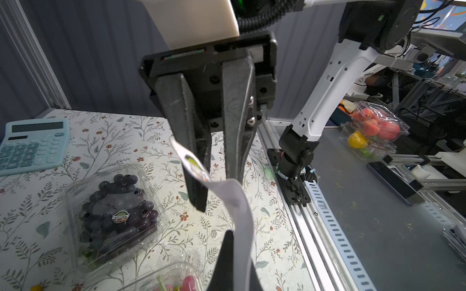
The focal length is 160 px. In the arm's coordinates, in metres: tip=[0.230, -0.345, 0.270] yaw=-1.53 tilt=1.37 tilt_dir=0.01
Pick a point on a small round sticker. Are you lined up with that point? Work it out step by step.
Small round sticker: pixel (120, 216)
Spot straight below the gripper: (233, 237)
Gap right in the picture ≈ -0.165 m
Gap up in the picture ≈ 0.100 m
Picture right, in the arm's axes = (cos(yaw), sin(yaw)) = (cos(-1.53), sin(-1.53)) = (0.041, -0.999)
Picture up, in the arm's axes = (-sin(yaw), cos(yaw)) = (0.999, 0.041)
Move = gap right × picture right + gap up × picture up = -0.165 × (0.041, -0.999) + 0.100 × (0.999, 0.041) = (0.093, 0.169) m
Goal = tip + move = (0.230, -0.345) + (0.093, 0.169) = (0.323, -0.176) m
Distance to move = √(0.093² + 0.169²) = 0.193 m
Lined up (within 0.02 m)? 0.193 ≥ 0.02, so no
